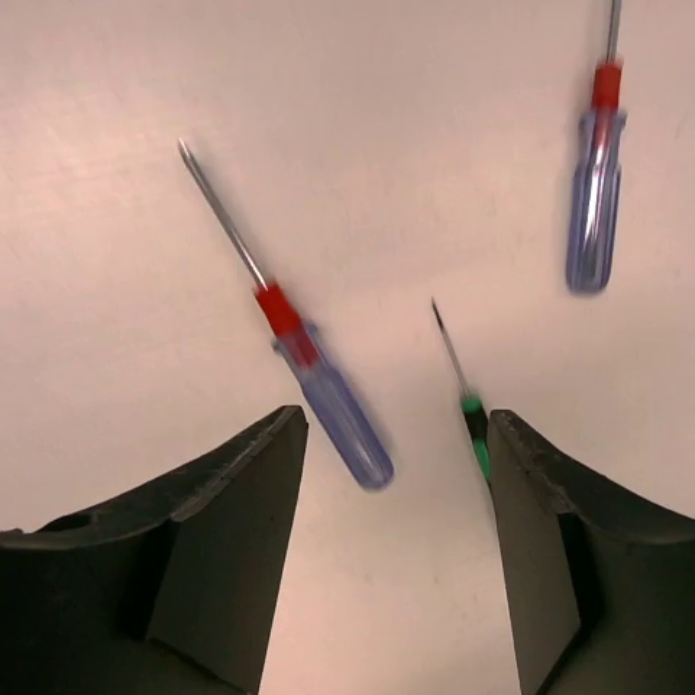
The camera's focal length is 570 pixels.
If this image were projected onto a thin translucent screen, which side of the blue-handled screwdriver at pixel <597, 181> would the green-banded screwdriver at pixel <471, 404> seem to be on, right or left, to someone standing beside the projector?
left
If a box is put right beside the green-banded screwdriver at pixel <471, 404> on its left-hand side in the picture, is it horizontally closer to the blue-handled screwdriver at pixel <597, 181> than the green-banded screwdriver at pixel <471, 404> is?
no
